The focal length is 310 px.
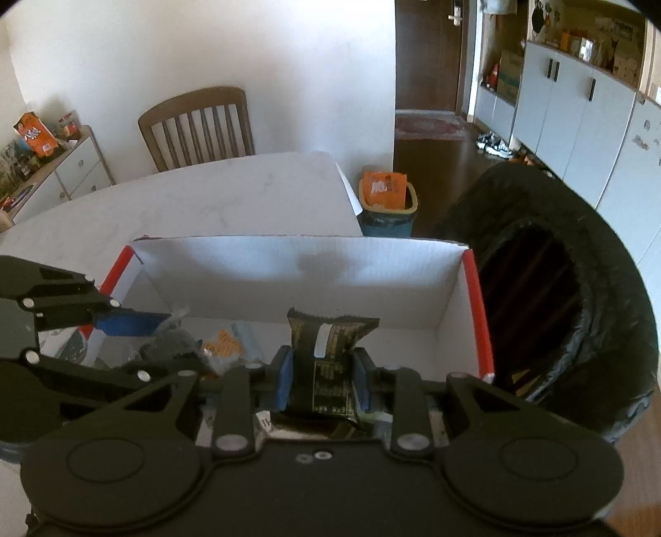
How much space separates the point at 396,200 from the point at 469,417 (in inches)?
46.87

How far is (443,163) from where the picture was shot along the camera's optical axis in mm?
1946

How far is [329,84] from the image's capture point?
0.98 meters

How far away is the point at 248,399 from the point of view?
0.250ft

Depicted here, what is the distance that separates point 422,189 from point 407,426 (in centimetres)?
189.3

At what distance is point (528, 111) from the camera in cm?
157.7

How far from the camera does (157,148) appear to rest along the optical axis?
3.395 ft

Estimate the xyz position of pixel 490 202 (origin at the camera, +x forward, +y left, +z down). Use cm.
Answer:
(47.1, -29.1, -14.0)

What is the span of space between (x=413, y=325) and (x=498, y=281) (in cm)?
29.7

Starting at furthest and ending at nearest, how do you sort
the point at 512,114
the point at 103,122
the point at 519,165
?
the point at 512,114, the point at 103,122, the point at 519,165

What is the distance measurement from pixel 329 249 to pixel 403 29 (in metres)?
2.79

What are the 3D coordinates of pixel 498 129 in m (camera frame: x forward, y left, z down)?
(2.049, -1.453, -1.285)

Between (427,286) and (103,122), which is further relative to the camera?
(103,122)

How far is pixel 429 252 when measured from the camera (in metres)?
0.20

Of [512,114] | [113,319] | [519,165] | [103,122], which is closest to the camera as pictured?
[113,319]

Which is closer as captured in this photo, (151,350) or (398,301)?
(151,350)

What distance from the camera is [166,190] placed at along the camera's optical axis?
0.49m

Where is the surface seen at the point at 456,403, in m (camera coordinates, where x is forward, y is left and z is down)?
(0.074, -0.036, 0.033)

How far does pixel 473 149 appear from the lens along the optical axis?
207.9 cm

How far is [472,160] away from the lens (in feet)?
6.47

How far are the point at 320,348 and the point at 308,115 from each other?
1.17 metres

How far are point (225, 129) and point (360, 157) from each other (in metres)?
0.58

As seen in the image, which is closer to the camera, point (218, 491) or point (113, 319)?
point (218, 491)
